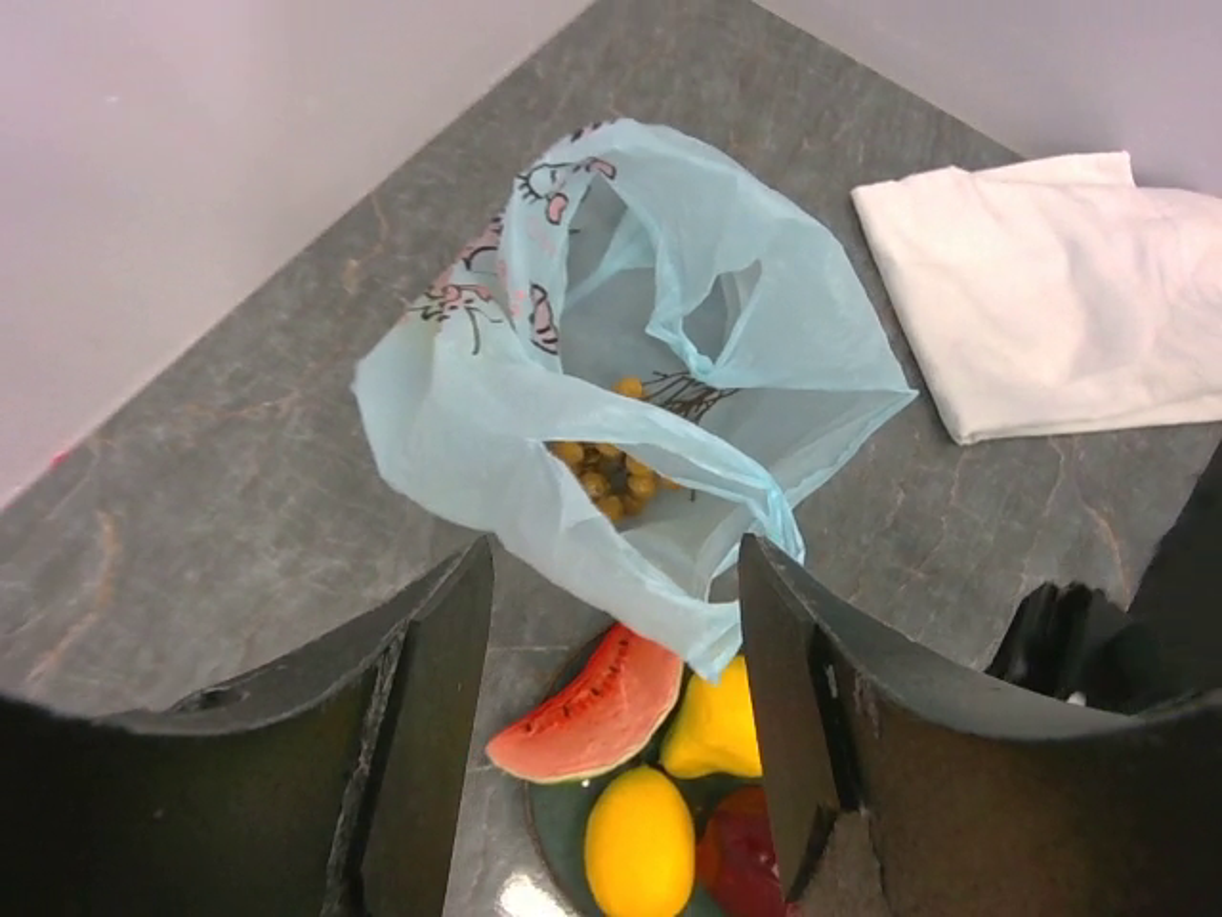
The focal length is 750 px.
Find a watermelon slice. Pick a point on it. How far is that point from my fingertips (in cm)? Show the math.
Where the fingertips would meet: pixel (613, 554), depth ≈ 14.9 cm
Watermelon slice: pixel (604, 715), depth ≈ 47.1 cm
Ahead = object depth - fingertip depth = 47.1 - 14.9 = 32.2 cm
Right of the fingertips ≈ -1.0 cm
Down from the fingertips ≈ 14.2 cm
Straight-line distance = √(ahead² + right² + down²) = √(32.2² + (-1.0)² + 14.2²) = 35.2 cm
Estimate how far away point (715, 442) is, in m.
0.42
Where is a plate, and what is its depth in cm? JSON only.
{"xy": [558, 807], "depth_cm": 47.7}
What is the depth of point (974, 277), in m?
0.62
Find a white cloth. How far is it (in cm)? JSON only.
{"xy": [1054, 287], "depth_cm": 62.2}
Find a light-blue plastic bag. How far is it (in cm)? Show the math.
Position in the image: (520, 352)
Opposite edges: (516, 553), (768, 188)
Size in the image = √((768 - 516)² + (553 - 188)²) = 444 px
Actual size ≈ 25.1 cm
Distance from the camera = focal length × actual size / size in the image = 750 × 25.1 / 444 = 42.4 cm
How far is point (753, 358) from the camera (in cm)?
48.5
